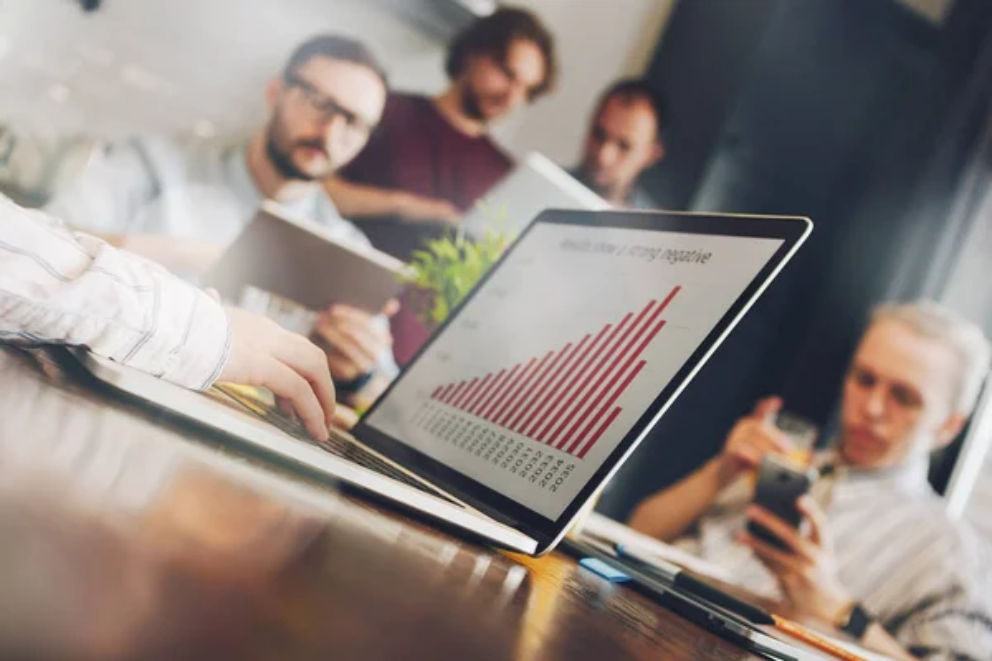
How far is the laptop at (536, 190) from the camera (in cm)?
149.2
